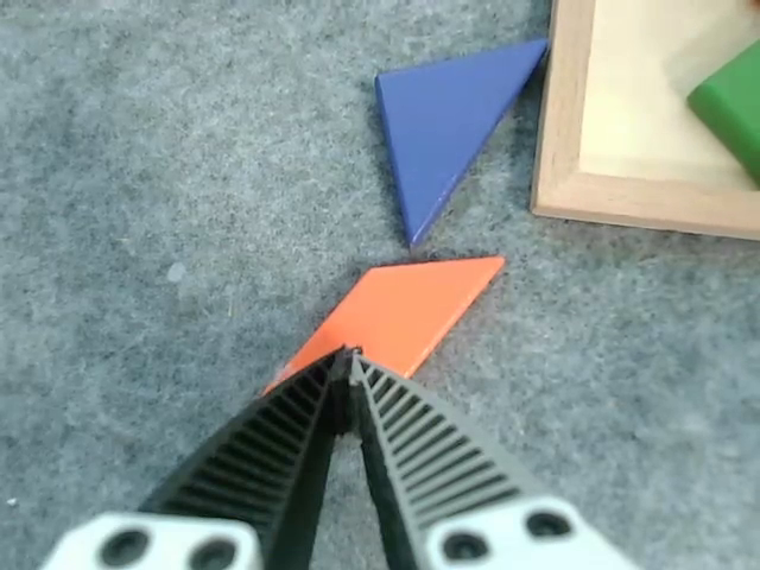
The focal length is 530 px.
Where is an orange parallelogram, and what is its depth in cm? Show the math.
Pixel: (410, 311)
Edge pixels: (348, 293), (424, 359)
Span in pixels = sqrt((424 - 348)^2 + (359 - 293)^2) = 101 px
Actual span ≈ 2.5 cm
Distance from the camera = focal length * actual span / span in pixels = 530 * 2.5 / 101 = 13.1 cm
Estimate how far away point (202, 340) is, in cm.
14.5
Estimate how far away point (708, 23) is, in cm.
14.3
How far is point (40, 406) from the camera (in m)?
0.147
